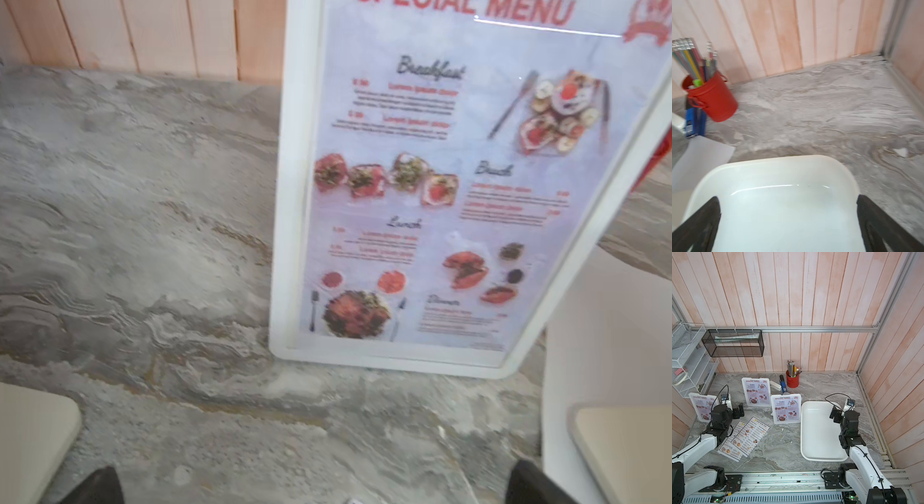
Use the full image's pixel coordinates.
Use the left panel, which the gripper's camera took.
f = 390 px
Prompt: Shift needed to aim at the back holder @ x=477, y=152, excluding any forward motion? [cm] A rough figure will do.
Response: 7 centimeters to the right, 5 centimeters up

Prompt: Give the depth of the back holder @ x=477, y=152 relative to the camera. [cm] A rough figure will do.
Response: roughly 18 centimeters

